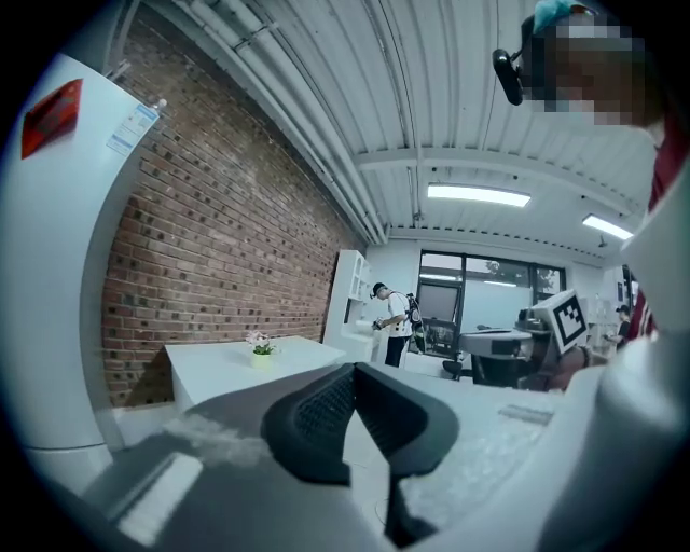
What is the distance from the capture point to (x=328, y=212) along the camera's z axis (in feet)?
6.43

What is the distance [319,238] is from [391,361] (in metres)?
1.96

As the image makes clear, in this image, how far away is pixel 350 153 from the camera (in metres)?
1.65

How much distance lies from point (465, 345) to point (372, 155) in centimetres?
199.9

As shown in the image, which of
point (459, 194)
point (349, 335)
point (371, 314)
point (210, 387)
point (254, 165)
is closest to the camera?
point (210, 387)

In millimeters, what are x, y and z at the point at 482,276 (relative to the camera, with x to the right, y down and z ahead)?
(2622, -20, 2628)

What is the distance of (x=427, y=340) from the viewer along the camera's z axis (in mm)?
2862

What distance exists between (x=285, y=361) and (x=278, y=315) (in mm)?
568

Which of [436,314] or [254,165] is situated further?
[436,314]

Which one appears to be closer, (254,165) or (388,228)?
(254,165)

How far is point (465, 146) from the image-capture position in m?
1.16

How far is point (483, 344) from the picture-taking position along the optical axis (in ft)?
0.56

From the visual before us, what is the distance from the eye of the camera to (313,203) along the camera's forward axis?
1672 millimetres

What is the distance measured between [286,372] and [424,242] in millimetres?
3119

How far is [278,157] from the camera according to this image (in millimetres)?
1153

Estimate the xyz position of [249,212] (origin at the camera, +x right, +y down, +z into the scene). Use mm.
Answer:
(-708, -470, 1032)

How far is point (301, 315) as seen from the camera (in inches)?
66.90

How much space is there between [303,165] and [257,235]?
3.020 feet

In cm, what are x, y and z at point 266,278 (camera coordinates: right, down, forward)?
(-66.1, 1.0, 125.7)

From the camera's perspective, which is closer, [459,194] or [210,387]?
[210,387]

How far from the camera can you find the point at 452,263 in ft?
9.50

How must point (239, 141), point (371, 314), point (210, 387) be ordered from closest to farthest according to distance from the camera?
point (210, 387) → point (239, 141) → point (371, 314)

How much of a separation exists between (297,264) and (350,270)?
754mm
